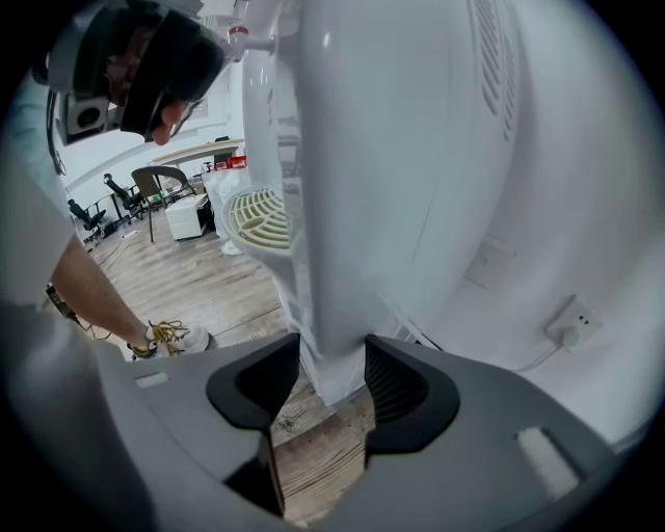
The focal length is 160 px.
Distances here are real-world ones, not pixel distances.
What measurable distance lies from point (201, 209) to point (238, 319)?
1.01 metres

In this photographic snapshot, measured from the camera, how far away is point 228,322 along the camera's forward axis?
487 millimetres

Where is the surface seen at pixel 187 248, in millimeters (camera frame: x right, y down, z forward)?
(-1023, -81, 878)

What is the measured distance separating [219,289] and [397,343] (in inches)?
30.15

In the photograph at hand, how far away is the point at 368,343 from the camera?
0.09 meters

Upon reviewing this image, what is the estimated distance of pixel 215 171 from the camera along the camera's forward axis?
78.4cm

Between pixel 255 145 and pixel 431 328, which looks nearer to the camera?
pixel 255 145

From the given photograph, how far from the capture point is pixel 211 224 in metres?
1.13

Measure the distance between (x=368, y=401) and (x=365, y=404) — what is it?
12 millimetres

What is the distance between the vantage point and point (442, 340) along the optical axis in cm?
33.6

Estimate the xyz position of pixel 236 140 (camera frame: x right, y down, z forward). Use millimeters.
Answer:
(-1014, -1265, 1269)

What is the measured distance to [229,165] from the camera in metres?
0.65

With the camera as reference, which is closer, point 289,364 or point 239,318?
point 289,364

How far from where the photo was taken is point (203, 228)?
1041 millimetres

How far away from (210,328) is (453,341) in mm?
752

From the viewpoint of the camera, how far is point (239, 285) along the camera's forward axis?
640 mm

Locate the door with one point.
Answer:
(349, 239)
